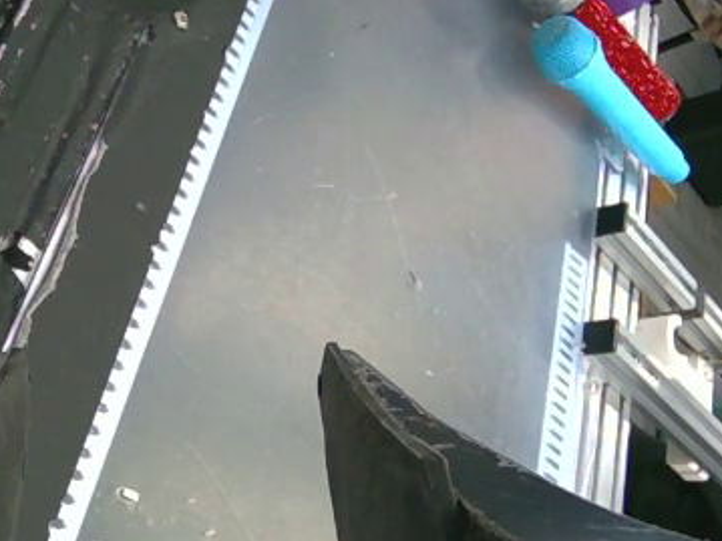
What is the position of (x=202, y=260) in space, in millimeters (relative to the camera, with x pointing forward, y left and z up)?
(441, 83, 5)

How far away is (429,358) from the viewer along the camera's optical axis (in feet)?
1.891

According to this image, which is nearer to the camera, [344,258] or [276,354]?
[276,354]

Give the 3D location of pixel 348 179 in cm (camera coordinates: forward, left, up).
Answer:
(54.6, 1.0, 5.6)

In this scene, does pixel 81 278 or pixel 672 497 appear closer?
pixel 81 278

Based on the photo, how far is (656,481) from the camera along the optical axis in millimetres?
925

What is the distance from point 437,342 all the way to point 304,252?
12.9cm

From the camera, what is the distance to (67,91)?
0.395 m

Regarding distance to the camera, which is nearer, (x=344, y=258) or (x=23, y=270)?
(x=23, y=270)

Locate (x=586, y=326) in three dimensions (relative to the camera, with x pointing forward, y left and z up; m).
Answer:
(0.738, -0.172, -0.044)

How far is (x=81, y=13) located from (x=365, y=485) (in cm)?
36.2

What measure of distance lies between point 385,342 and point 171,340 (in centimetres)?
16.5

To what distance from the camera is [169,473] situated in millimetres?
402

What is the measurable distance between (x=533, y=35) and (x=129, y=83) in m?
0.423

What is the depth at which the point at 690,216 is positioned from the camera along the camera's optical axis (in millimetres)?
3306

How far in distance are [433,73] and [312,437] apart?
291mm

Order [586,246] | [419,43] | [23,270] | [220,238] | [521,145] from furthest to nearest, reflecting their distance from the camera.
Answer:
[586,246] → [521,145] → [419,43] → [220,238] → [23,270]

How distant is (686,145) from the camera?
319.6 cm

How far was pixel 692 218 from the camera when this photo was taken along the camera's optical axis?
3328 mm

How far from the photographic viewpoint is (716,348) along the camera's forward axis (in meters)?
0.912

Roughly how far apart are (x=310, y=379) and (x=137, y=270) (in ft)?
0.416

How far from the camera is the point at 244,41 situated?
495mm

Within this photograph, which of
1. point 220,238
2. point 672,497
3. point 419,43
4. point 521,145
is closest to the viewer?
point 220,238
